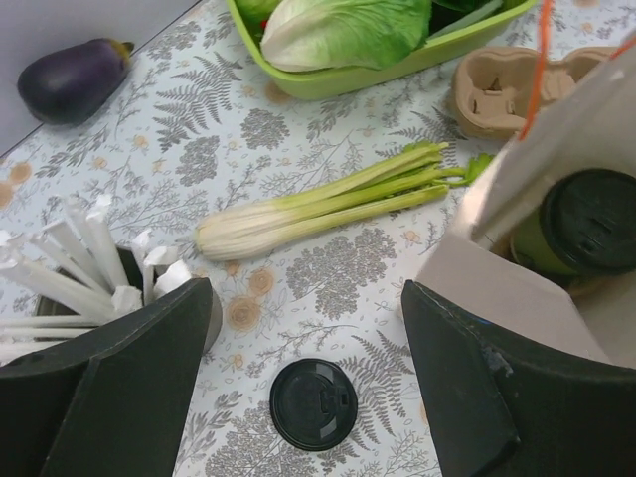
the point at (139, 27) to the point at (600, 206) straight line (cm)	57
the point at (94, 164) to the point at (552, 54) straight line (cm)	61
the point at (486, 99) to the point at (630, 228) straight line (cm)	23
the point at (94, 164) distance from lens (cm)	50
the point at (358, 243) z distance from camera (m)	0.46
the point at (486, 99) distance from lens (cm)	46
